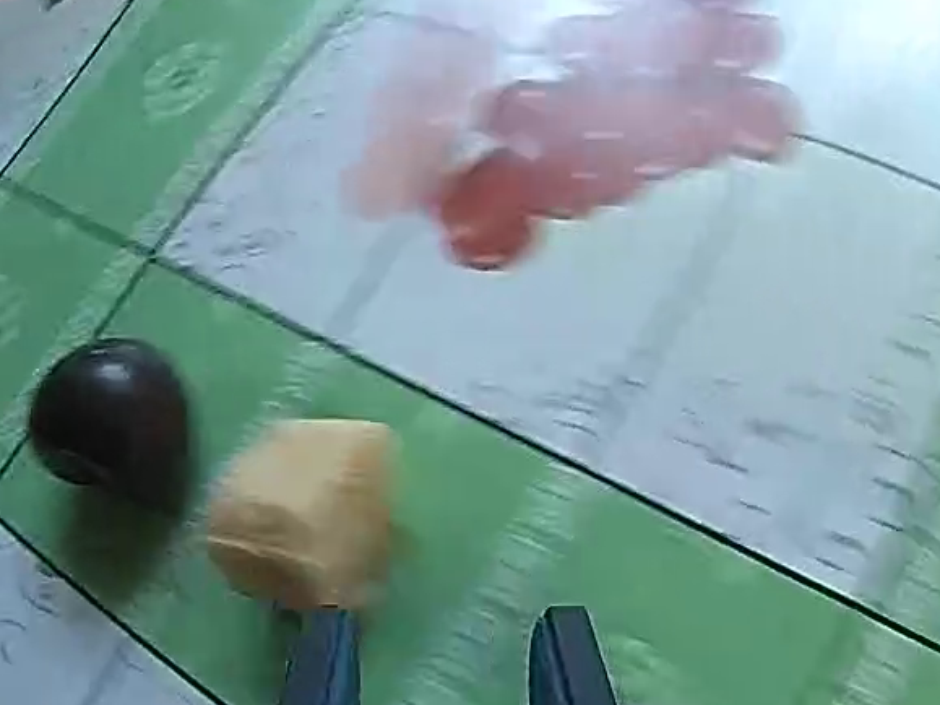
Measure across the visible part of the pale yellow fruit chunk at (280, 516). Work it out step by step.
Physical span ≈ 2.8 cm
Endpoints: (205, 516), (395, 516)
Apparent span = 395 - 205 = 190 px
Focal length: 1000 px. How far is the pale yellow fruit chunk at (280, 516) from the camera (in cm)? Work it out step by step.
Distance from the camera = focal length × physical span / apparent span = 1000 × 2.8 / 190 = 14.7 cm
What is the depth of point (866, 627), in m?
0.125
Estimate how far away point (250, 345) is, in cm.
17.5
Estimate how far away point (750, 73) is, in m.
0.168
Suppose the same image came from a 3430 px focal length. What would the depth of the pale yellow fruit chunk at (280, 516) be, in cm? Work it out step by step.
Distance from the camera = focal length × physical span / apparent span = 3430 × 2.8 / 190 = 50.5 cm
